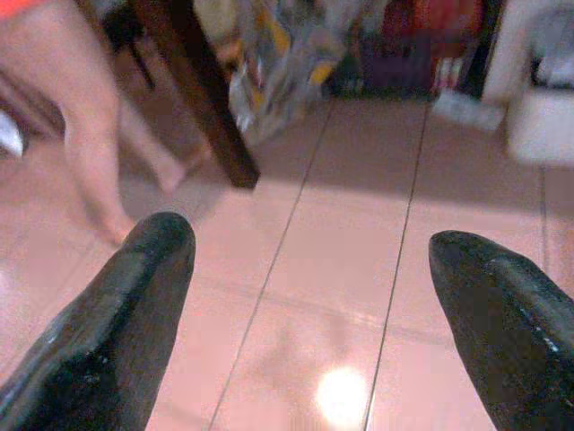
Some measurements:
Point (386, 391) and point (219, 150): which is further from the camera?
Answer:
Point (219, 150).
Need to know the nearer one: point (273, 303) or point (232, 171).
Answer:
Point (273, 303).
am i right that point (422, 31) is further from camera than point (163, 264)
Answer:
Yes.
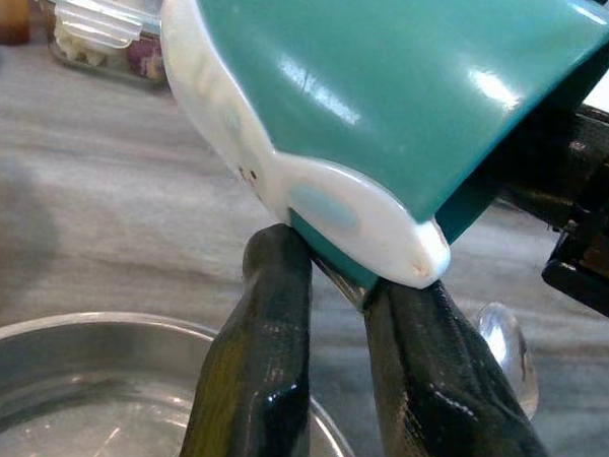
Point (78, 89) and point (475, 116): which is further from the camera?
Answer:
Point (78, 89).
Need to know the nearer one: point (556, 208) or point (383, 202).
Answer:
Point (383, 202).
am i right that point (578, 344) is further from camera than point (274, 126)
Answer:
Yes.
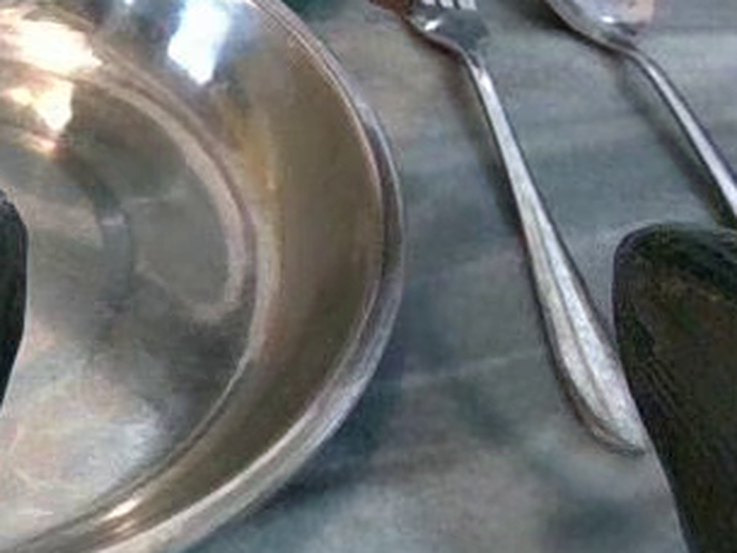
Point (254, 493) and point (184, 259): which is further from the camera?
Answer:
Point (184, 259).
Need to know the nearer one: point (663, 266) or point (590, 397).
Answer:
Point (663, 266).
am i right that point (61, 421) is further from camera than point (600, 382)
Answer:
No.
